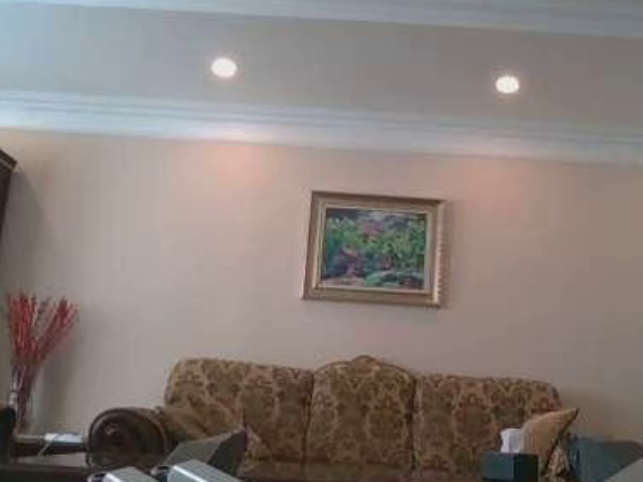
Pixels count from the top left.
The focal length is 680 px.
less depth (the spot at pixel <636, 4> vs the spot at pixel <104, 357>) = spot at pixel <636, 4>
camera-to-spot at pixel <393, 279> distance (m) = 3.8
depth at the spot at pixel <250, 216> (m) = 4.0
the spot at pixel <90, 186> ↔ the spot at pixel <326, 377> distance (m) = 1.8
